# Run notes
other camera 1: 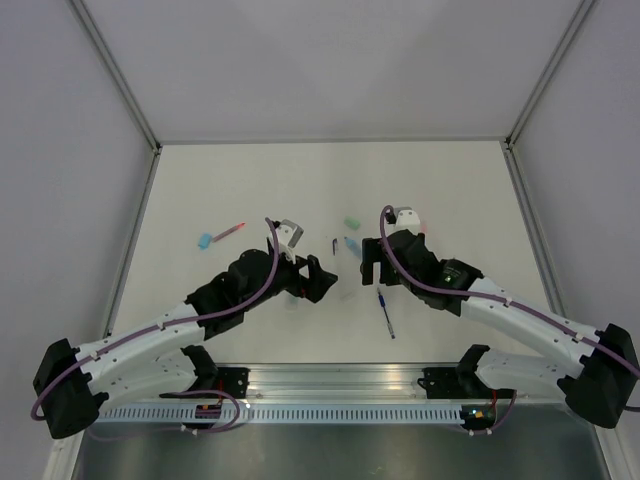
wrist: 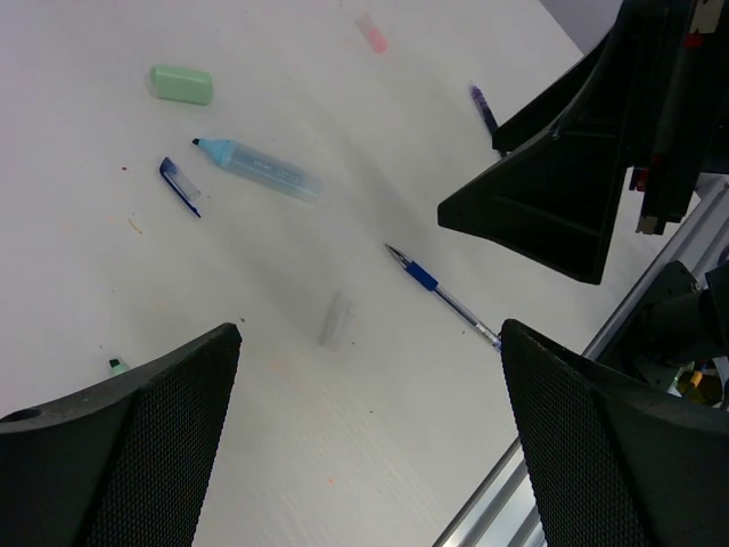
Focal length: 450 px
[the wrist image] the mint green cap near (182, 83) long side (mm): 45
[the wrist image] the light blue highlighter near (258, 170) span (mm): 101
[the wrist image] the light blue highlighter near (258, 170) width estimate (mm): 23
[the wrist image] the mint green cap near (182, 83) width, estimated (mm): 26
